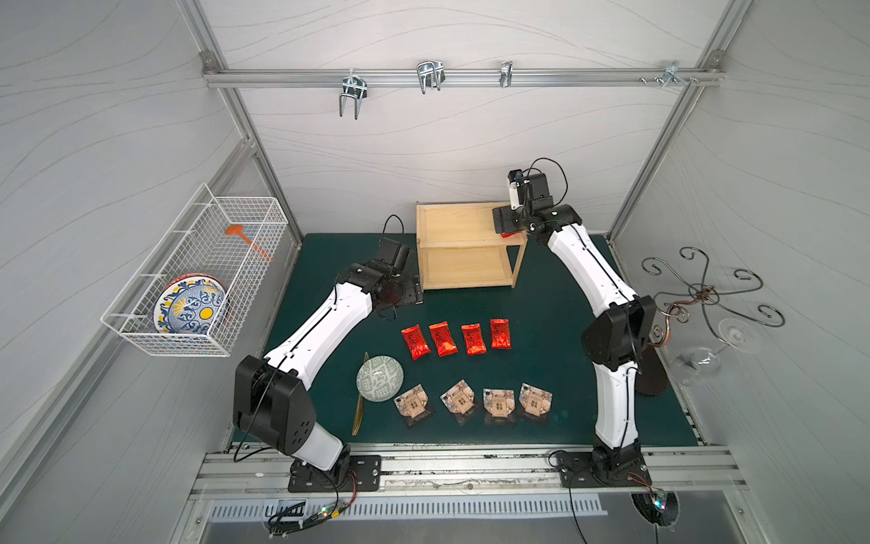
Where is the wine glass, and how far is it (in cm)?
(736, 335), 60.0 cm
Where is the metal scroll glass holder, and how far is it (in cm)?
(692, 267), 72.9 cm
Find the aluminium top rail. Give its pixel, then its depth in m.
(450, 77), 0.800 m
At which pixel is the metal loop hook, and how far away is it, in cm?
(431, 70), 77.9 cm
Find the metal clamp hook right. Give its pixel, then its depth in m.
(671, 75), 0.780 m
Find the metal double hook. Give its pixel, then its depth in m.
(354, 85), 0.799 m
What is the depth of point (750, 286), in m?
0.68
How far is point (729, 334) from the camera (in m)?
0.60
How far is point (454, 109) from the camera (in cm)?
91.2
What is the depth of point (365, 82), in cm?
80.9
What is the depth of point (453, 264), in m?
1.13
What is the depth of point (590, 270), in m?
0.59
